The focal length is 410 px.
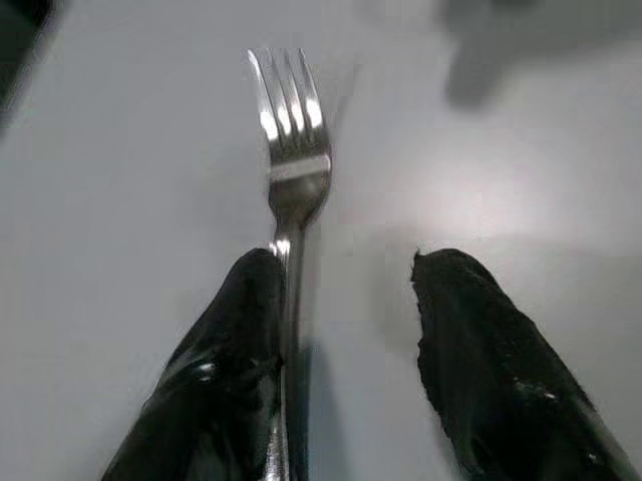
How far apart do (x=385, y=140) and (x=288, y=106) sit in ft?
0.134

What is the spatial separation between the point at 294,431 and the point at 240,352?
0.047 m

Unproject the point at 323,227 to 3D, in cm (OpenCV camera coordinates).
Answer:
(0.1, -0.3, 13.4)

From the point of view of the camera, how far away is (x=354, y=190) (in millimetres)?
141

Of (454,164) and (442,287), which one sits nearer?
(442,287)

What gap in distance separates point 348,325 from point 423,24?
0.125 meters

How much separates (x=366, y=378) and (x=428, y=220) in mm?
51

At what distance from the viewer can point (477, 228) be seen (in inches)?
4.76

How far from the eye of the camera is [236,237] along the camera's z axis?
0.149 metres

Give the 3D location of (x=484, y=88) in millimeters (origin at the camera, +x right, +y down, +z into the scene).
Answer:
(57, -52, 143)

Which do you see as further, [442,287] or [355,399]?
[355,399]

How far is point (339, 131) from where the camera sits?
15.3 centimetres

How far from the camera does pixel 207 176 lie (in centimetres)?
16.6

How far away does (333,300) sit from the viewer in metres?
0.124

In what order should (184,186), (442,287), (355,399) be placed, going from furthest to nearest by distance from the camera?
(184,186)
(355,399)
(442,287)

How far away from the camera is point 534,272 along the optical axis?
10.9 centimetres

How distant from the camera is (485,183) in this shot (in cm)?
12.8

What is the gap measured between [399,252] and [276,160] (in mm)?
50

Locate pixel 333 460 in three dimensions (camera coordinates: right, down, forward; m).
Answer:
(0.003, 0.057, 0.103)

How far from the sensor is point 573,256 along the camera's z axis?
10.9 cm

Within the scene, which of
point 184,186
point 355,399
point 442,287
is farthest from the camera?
point 184,186
